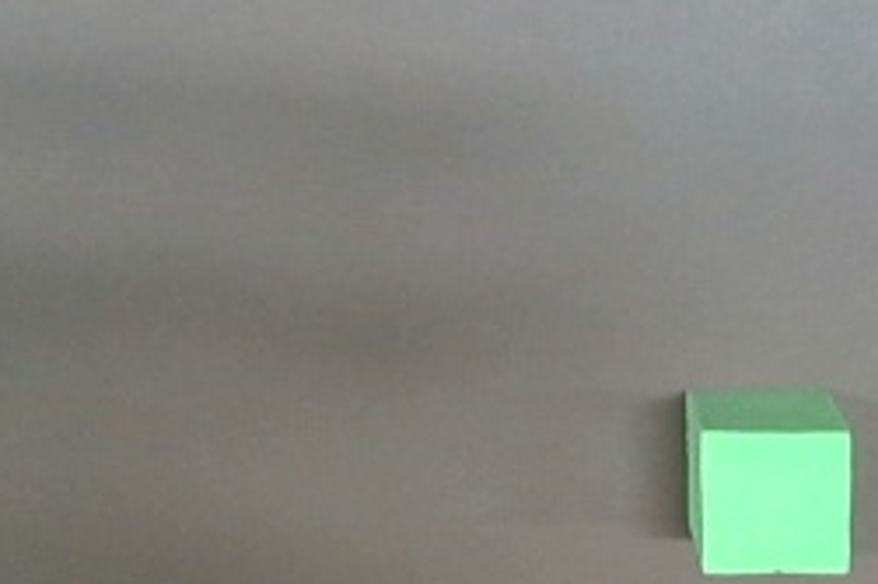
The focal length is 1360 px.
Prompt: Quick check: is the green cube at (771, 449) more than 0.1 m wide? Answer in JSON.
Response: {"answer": false}

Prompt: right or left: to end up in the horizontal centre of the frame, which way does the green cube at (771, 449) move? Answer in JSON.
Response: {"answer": "left"}

